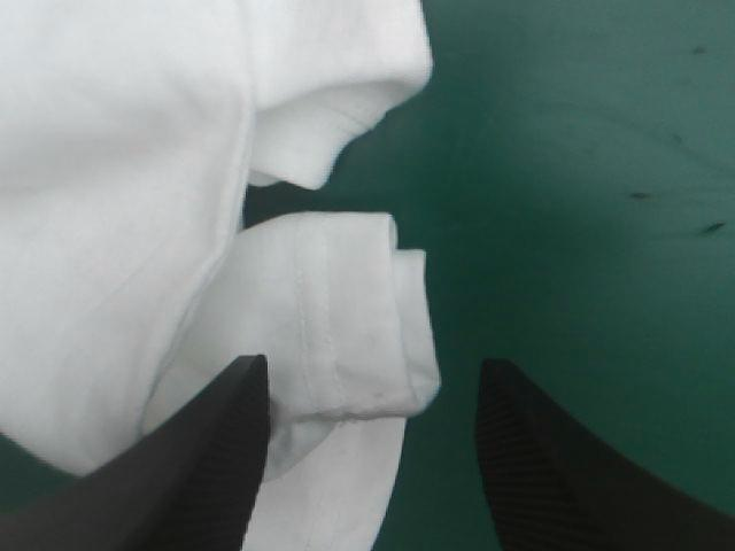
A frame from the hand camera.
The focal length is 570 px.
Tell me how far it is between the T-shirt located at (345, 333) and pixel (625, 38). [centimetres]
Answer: 9.0 cm
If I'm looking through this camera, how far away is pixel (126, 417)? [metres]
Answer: 0.118 m
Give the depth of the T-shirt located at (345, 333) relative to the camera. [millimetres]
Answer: 131 mm
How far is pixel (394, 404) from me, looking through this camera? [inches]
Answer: 5.3 in
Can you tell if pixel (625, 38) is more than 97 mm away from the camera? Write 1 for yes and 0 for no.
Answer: 1
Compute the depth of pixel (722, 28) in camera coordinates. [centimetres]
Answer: 12.3 cm
